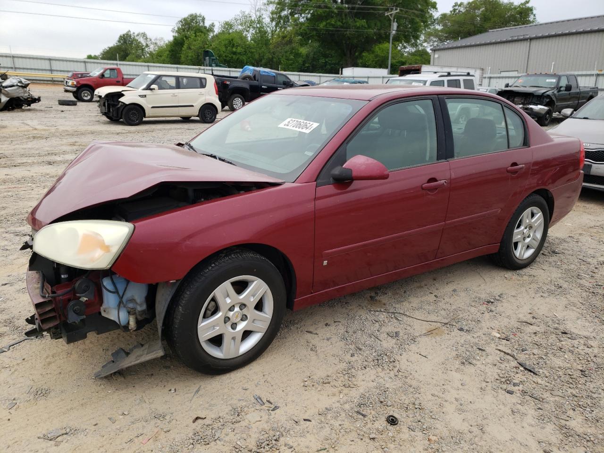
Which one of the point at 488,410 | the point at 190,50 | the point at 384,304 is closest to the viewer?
the point at 488,410

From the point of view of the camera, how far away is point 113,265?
8.02ft

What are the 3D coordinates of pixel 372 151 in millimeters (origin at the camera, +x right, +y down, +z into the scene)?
(490, -526, 3375)

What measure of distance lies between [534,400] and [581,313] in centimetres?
142

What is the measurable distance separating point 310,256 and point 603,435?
6.14 feet

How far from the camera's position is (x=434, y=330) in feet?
11.7

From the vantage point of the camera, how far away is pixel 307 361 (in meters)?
3.13

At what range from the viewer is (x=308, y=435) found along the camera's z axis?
2498mm

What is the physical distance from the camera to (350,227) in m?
3.22

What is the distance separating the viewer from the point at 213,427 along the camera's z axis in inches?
99.2

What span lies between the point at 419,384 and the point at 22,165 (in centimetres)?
854

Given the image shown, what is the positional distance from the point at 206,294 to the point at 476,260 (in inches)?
126

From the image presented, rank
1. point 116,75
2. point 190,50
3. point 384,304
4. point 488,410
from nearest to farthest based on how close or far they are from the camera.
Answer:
1. point 488,410
2. point 384,304
3. point 116,75
4. point 190,50

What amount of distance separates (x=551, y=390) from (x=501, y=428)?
1.82ft

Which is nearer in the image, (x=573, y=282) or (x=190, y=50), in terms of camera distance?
(x=573, y=282)

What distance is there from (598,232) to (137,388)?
5692 millimetres

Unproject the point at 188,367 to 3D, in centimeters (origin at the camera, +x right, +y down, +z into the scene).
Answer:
(-68, 84, 288)

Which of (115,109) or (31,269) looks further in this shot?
(115,109)

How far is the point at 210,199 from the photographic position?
114 inches

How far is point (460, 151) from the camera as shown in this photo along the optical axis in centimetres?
385

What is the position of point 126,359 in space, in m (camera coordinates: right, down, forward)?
(-0.99, 0.75, 2.71)

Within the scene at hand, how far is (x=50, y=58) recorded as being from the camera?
32.8 meters

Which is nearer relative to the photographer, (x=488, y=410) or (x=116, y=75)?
(x=488, y=410)
